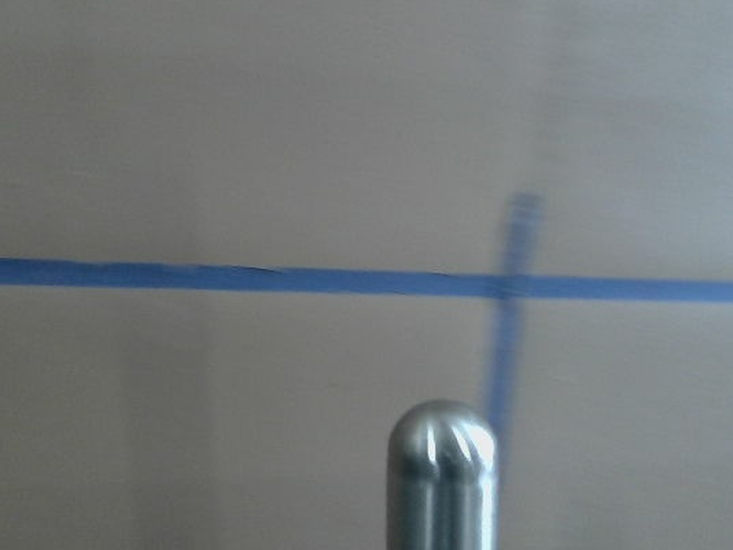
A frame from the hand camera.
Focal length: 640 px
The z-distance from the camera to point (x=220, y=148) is 24.9 cm.
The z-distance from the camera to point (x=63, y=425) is 24.6 cm.
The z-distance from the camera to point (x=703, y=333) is 29.8 cm.
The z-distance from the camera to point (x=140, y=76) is 24.1 cm.
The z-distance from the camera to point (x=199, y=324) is 25.3 cm.
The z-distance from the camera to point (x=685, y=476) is 30.1 cm.
